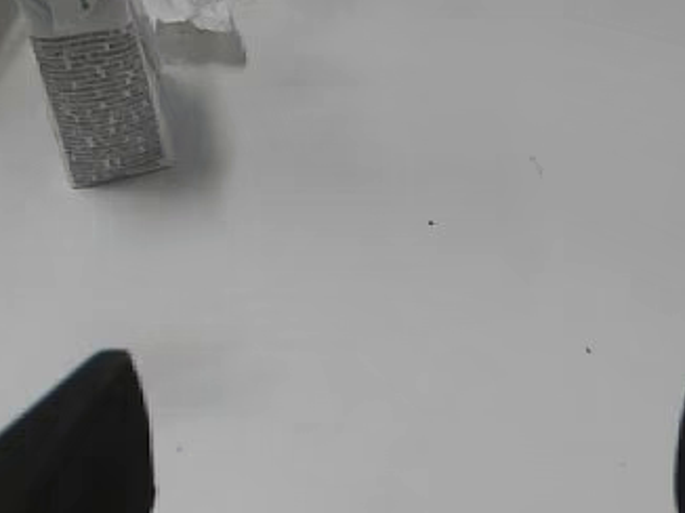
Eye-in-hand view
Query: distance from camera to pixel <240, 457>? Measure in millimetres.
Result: Depth: 338 mm.
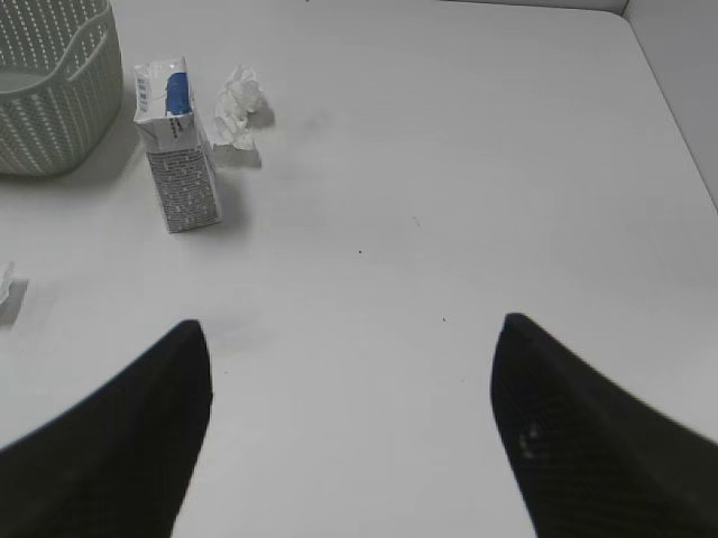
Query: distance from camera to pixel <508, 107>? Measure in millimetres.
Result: Depth: 488 mm.
